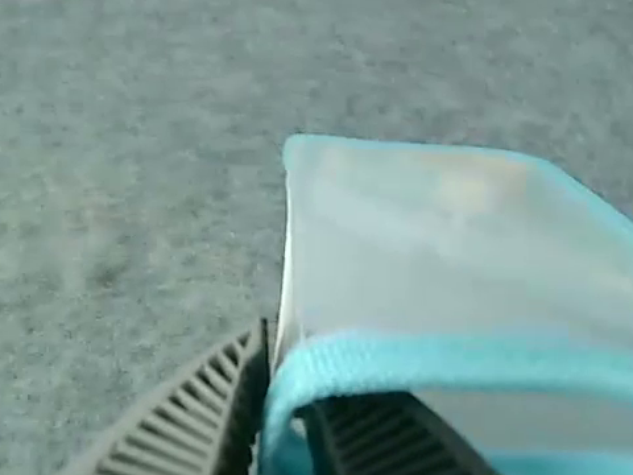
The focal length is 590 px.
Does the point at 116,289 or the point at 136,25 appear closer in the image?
the point at 116,289

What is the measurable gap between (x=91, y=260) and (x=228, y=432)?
184 mm

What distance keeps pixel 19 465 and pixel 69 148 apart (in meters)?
0.148

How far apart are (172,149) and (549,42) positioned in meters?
0.198

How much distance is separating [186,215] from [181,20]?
0.456ft

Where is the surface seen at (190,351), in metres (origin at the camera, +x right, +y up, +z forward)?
(-0.048, -0.044, 0.229)

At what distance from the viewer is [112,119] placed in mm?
303

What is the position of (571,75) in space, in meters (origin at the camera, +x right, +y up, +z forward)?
(0.125, 0.079, 0.290)

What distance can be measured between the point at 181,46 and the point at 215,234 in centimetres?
12.9

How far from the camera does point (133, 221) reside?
26.6cm

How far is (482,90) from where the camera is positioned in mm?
291

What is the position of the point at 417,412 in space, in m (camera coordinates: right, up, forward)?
(0.017, -0.029, 0.098)

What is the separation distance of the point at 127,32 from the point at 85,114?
6.4 centimetres

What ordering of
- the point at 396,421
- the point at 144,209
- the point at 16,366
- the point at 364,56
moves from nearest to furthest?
the point at 396,421, the point at 16,366, the point at 144,209, the point at 364,56

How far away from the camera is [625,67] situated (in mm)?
289

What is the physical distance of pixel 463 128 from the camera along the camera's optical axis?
10.94 inches

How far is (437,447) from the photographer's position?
0.089 m

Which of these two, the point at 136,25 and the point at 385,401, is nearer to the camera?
the point at 385,401

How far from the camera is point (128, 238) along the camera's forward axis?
0.261 metres

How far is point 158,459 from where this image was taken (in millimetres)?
86

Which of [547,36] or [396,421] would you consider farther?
[547,36]

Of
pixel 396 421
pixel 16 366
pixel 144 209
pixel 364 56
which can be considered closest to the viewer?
pixel 396 421

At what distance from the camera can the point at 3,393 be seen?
228 millimetres
